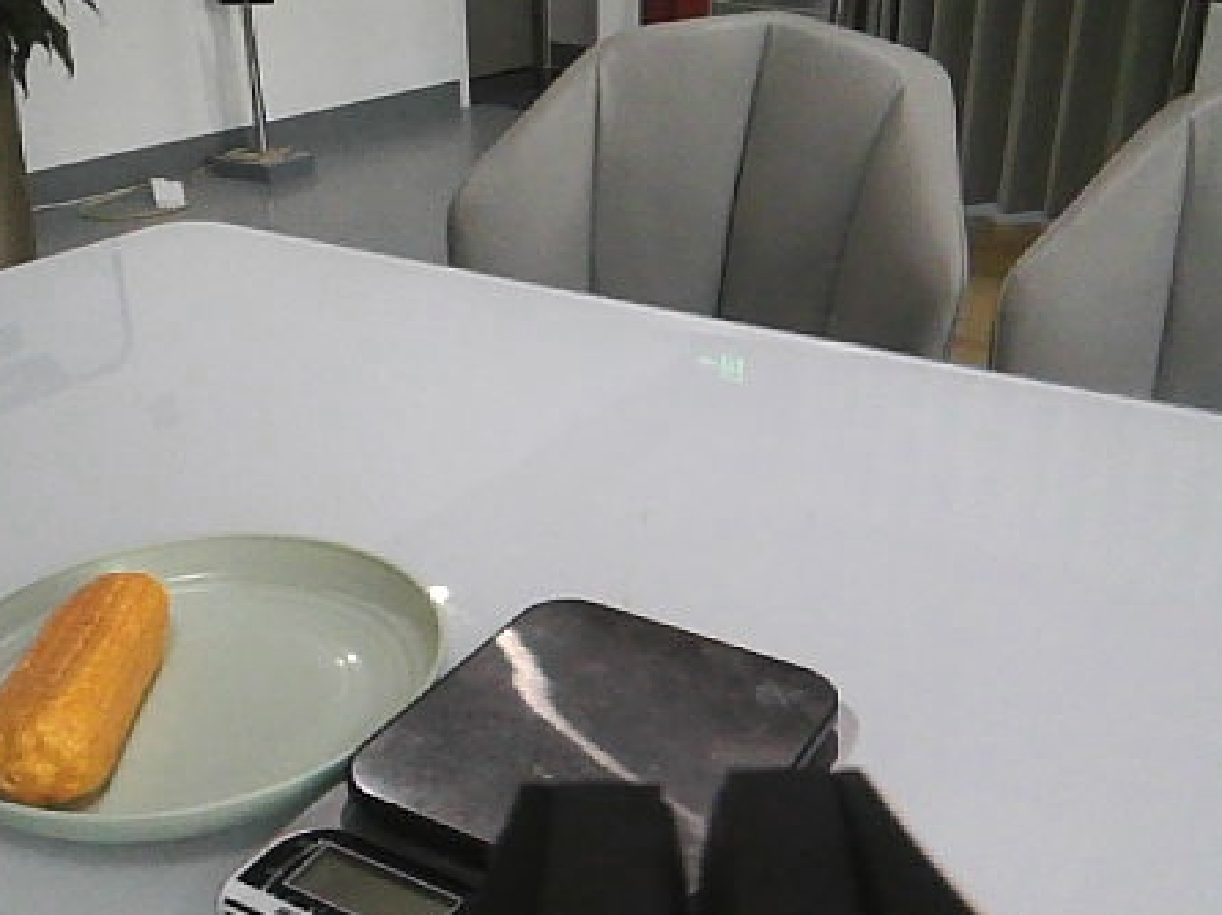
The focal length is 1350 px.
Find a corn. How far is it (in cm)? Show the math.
Position in the image: (56, 724)
Edges: (22, 660), (135, 716)
Size in the image = sqrt((135 - 22)**2 + (716 - 660)**2) = 126 px
Actual size ~ 4.5 cm
Depth = focal length * actual size / size in the image = 1350 * 4.5 / 126 = 48.2 cm
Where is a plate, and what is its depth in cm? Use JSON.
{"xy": [305, 642], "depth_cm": 57.6}
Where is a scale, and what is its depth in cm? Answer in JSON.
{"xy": [587, 691], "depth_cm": 49.5}
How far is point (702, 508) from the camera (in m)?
0.713
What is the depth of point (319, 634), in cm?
58.0
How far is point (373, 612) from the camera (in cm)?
58.7
